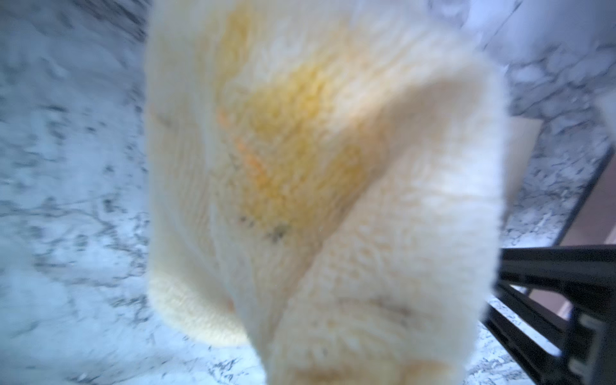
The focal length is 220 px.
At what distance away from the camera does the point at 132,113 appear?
0.098 metres

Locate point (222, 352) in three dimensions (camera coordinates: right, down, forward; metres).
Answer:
(-0.064, 0.105, 0.153)

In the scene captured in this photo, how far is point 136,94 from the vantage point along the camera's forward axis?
9.6 cm

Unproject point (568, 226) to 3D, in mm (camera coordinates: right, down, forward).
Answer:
(209, 24, 176)

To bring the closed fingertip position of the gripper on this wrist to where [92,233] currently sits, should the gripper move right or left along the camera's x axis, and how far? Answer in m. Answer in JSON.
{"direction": "left", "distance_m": 0.113}

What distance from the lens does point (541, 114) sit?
13.7cm

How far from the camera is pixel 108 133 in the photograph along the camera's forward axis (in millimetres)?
99

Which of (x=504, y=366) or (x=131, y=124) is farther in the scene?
(x=504, y=366)

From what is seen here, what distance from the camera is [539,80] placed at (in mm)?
129

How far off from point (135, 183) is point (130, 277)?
0.054 m

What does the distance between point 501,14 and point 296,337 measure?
0.173 metres

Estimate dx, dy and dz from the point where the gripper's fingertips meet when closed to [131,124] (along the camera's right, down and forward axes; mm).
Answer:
(-84, -81, 4)

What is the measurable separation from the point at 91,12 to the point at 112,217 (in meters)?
0.083

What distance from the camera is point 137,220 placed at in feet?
0.371

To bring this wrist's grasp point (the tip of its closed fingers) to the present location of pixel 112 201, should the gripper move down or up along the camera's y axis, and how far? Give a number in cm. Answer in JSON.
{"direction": "up", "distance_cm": 4.7}

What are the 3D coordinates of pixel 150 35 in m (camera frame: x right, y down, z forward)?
(-0.062, -0.057, 0.083)

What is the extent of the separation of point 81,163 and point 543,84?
25.4 centimetres

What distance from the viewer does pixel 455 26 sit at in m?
0.111

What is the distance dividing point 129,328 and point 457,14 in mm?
248

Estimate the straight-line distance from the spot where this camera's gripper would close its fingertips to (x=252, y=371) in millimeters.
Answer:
113

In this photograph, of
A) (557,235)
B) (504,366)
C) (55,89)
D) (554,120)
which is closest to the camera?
(55,89)

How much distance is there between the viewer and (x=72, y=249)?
0.365 feet

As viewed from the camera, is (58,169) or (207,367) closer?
(58,169)

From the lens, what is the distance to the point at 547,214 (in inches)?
6.61

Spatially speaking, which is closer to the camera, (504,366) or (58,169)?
(58,169)

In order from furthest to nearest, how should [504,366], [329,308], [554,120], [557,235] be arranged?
1. [504,366]
2. [557,235]
3. [554,120]
4. [329,308]
